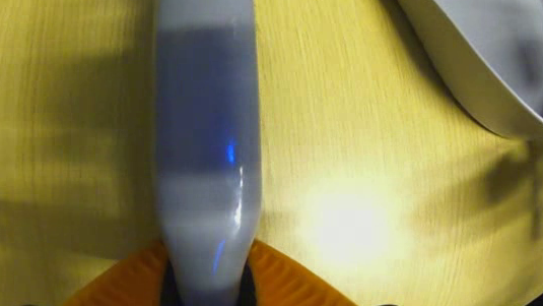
At what distance from the camera does the spot at column 148, row 254 appear? Answer: 120mm
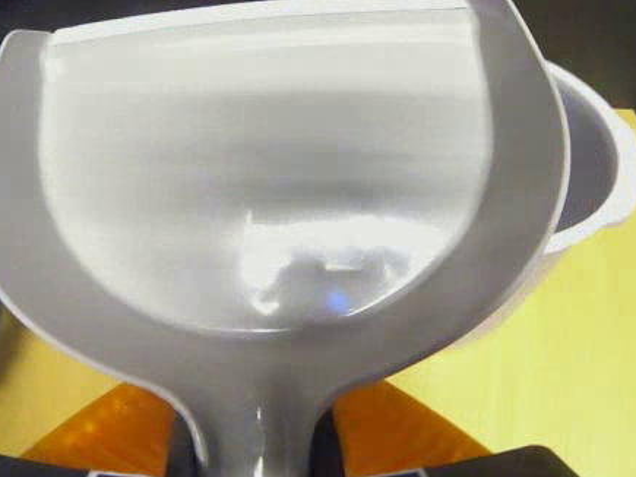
At what distance from the camera does the spot at column 423, row 167 appear? Answer: 148mm
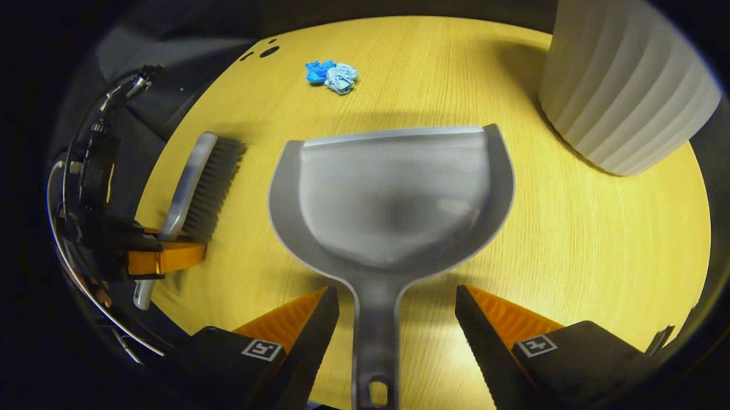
At what distance from the camera does the broom @ column 203, row 175 appear? Answer: 217mm
